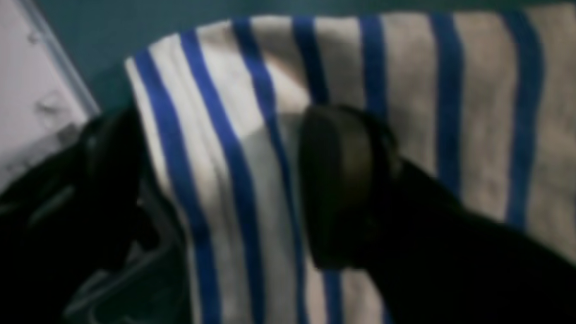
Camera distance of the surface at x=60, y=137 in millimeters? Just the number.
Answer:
115
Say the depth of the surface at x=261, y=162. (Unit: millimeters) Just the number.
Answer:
115
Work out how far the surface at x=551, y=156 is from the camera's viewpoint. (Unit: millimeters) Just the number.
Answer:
120
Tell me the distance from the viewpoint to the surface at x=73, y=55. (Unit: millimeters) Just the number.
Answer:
134
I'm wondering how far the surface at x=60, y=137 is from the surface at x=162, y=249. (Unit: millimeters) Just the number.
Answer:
49
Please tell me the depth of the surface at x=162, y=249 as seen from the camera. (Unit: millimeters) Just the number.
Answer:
115
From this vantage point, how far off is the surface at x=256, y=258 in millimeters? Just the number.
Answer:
117
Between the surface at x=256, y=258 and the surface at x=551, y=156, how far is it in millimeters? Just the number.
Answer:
90
